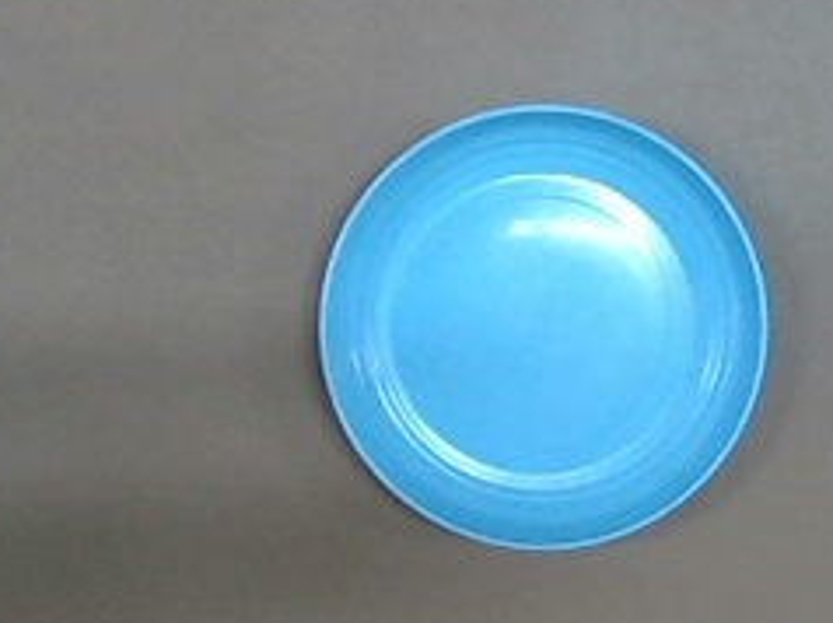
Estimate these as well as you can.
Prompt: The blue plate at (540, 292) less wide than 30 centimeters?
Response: yes

